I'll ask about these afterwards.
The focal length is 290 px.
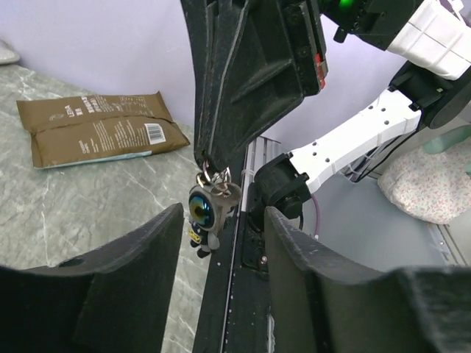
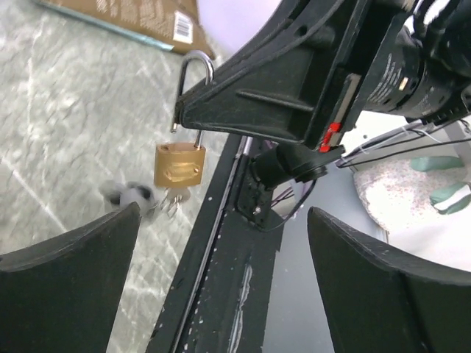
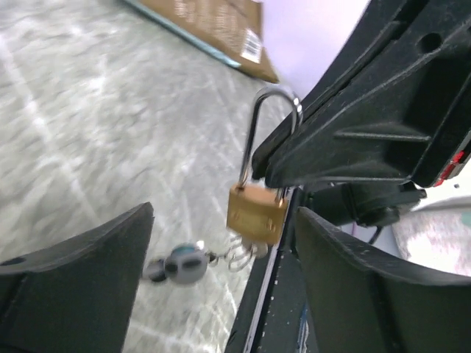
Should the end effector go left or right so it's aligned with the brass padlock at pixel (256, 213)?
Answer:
right
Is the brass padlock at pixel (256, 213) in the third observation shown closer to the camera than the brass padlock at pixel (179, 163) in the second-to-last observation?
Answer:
yes
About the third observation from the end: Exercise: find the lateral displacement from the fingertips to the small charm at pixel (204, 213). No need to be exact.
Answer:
1 centimetre left
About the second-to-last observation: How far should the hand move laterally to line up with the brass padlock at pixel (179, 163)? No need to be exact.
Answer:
3 centimetres left
